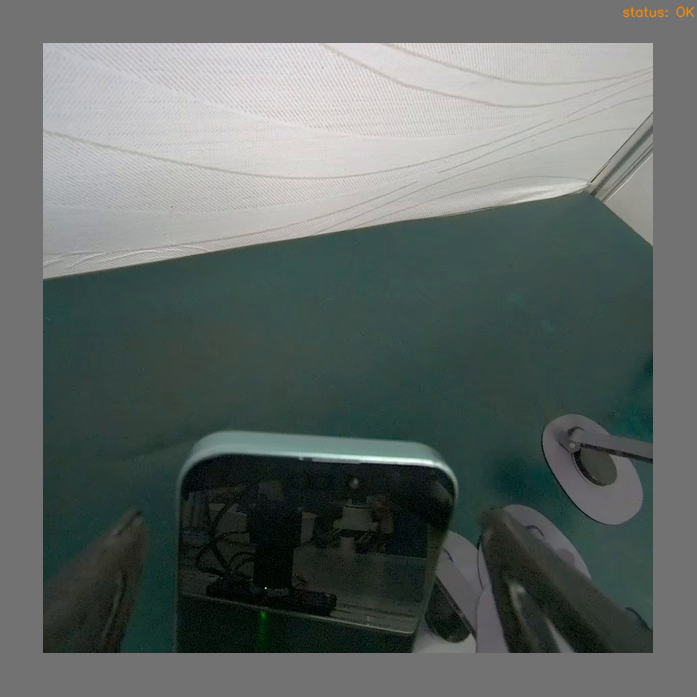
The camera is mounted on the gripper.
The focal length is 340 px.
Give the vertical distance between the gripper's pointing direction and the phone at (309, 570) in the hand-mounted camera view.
down by 0.6 centimetres
